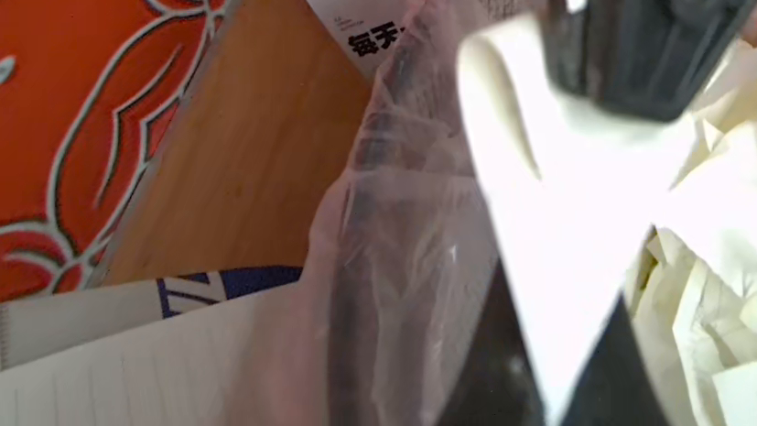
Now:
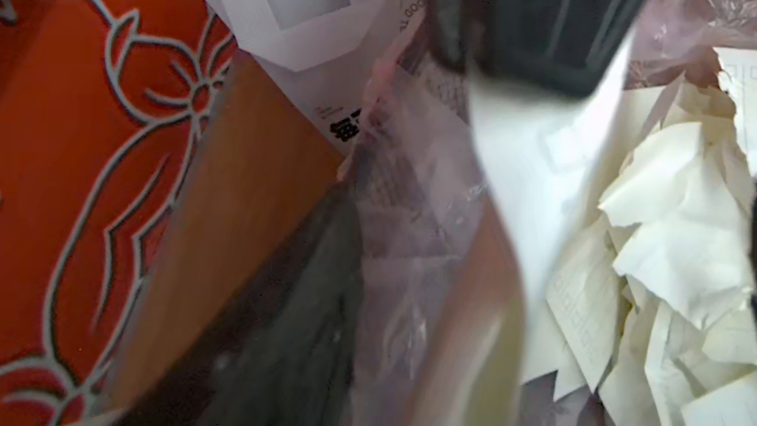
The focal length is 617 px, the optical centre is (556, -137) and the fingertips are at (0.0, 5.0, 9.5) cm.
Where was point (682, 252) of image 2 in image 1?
[727, 214]
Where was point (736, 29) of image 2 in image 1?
out of view
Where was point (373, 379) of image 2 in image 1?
[400, 296]
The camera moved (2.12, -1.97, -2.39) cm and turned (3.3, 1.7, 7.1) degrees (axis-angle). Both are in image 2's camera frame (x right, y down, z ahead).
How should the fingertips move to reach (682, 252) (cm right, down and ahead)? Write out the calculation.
In image 1: (727, 214)
Lens distortion: small
Without the rotation = (727, 214) rotated by (-3.3, -1.7, -7.1) degrees = (758, 235)
Parallax in x = 758 - 682 = 76 px
Pixels from centre = 758 - 556 = 202 px
Depth = (focal length * move right - pixels from centre * move ahead) / parallax = (617 * 2.12 - 202 * (-2.39)) / 76 = (1308.04 - (-482.78)) / 76 = 1790.82 / 76 = 23.6 cm
Right of the camera: about 4.8 cm
Down from the camera: about 14.0 cm
From the fingertips = (right, down, depth) - fingertips = (4.8, 14.0, 23.6) - (0.0, 5.0, 9.5) = (4.8, 9.0, 14.1) cm
Is that point where the fingertips would close? no
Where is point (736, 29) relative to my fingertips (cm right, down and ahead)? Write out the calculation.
In image 1: out of view, so can't triangulate
Depth by eye: about 24.4 cm
Right of the camera: about 7.1 cm
Down from the camera: about 6.2 cm
From the fingertips = (right, down, depth) - fingertips = (7.1, 6.2, 24.4) - (0.0, 5.0, 9.5) = (7.1, 1.2, 14.9) cm
Is that point where the fingertips would close? no
